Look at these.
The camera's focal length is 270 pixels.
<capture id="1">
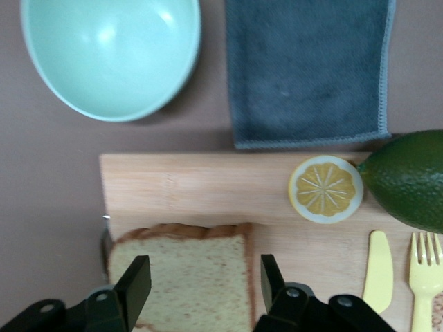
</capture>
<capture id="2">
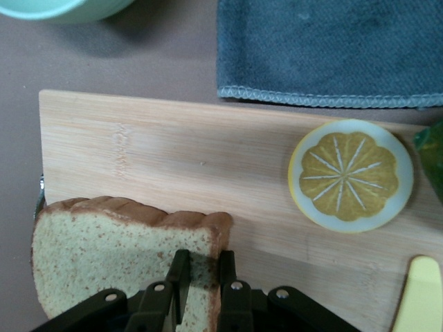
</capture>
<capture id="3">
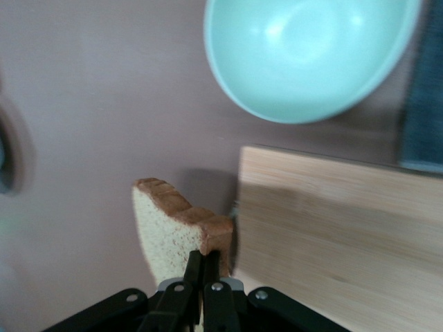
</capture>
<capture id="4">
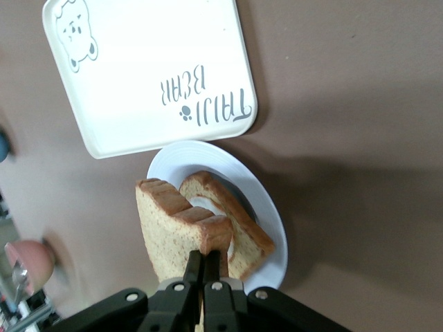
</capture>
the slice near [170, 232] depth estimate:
18.1 centimeters
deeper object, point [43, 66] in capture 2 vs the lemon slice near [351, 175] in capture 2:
point [43, 66] in capture 2
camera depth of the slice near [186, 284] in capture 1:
25.1 centimeters
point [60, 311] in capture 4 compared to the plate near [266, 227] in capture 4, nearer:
the plate near [266, 227] in capture 4
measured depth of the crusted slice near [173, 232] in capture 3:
17.4 centimeters
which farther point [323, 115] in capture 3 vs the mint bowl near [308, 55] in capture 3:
the mint bowl near [308, 55] in capture 3
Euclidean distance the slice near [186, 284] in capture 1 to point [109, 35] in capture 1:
23.3 centimeters
